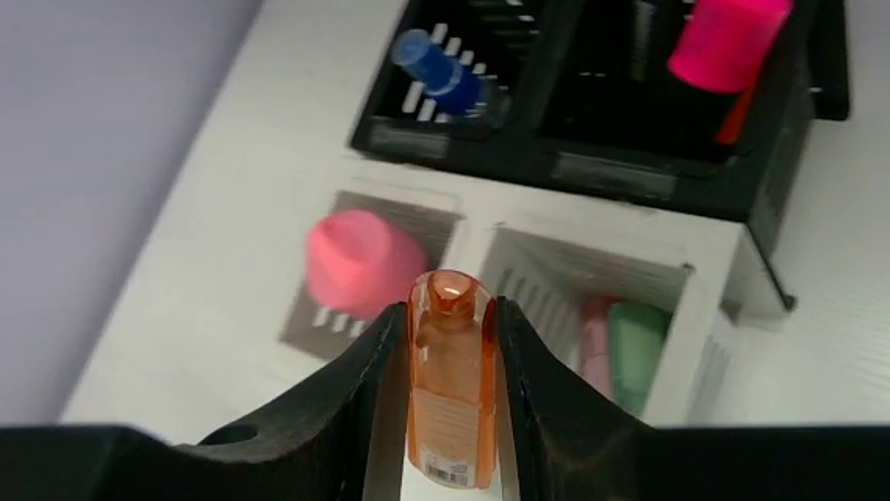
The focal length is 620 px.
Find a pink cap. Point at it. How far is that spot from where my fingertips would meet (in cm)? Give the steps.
Where the fingertips would meet: at (453, 317), depth ≈ 14.9 cm
Pink cap: at (739, 14), depth ≈ 18.8 cm
Forward = object depth - fingertip depth = 18.8 - 14.9 = 3.9 cm
Right of the fingertips ≈ 8.6 cm
Down from the fingertips ≈ -8.7 cm
Distance = sqrt(forward^2 + right^2 + down^2) = sqrt(3.9^2 + 8.6^2 + (-8.7)^2) = 12.8 cm
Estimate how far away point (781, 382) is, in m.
0.282
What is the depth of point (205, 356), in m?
0.507
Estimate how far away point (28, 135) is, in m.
0.533
